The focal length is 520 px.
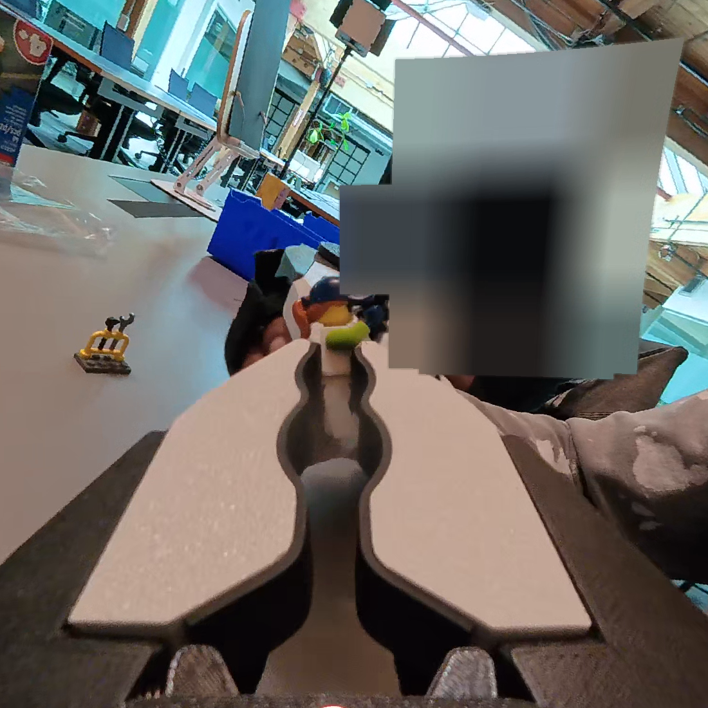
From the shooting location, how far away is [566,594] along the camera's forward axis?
6.6 cm

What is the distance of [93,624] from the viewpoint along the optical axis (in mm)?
60

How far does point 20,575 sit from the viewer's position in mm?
65

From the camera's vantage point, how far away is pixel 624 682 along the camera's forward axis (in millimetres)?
57

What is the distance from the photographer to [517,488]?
83 mm

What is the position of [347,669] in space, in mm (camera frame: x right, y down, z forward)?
(-3, 144, 225)

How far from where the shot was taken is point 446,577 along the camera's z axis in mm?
68

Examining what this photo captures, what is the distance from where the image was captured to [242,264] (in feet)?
2.597

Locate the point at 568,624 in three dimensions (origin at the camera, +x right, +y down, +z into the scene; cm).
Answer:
(2.6, 3.4, 6.3)

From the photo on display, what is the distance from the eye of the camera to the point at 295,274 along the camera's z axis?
209 mm

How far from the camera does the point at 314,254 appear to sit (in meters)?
0.262
